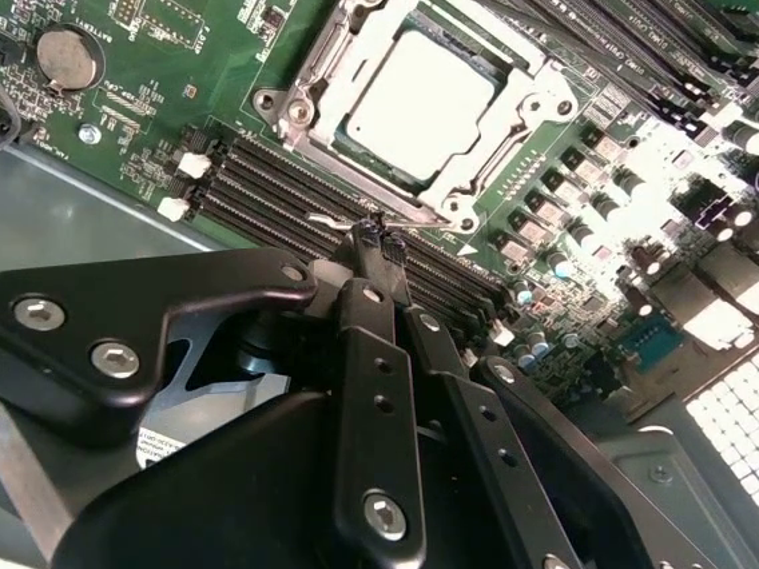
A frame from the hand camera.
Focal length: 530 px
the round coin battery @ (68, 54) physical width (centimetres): 2.3
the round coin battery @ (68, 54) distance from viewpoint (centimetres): 18.0
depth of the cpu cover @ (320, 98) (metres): 0.188
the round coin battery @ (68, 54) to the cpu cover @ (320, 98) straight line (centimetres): 8.8
